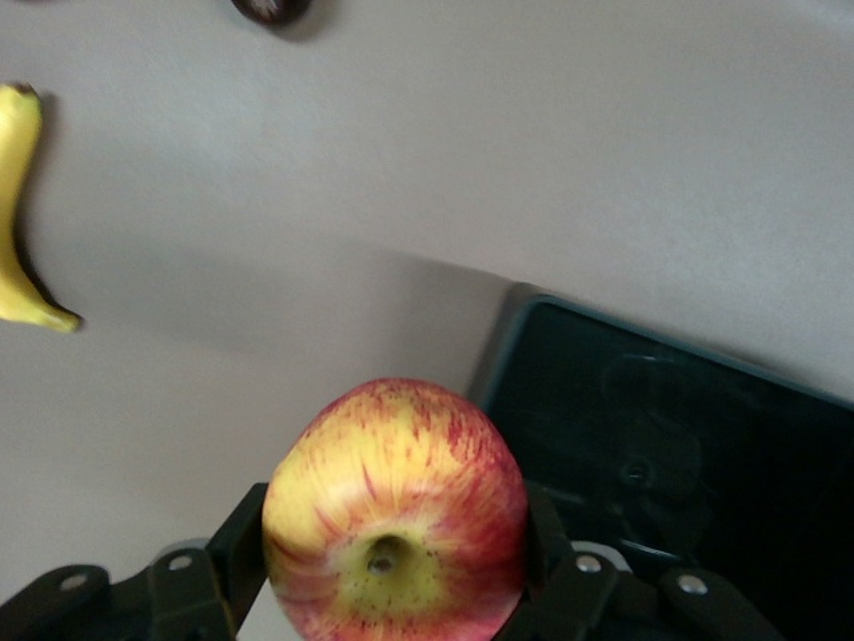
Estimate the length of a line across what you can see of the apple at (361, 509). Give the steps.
True span ≈ 6.7 cm
Opposite edges: (263, 509), (526, 509)
Span in the image = 526 - 263 = 263 px
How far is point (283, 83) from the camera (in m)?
0.394
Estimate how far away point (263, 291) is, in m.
0.431
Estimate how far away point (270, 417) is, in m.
0.455
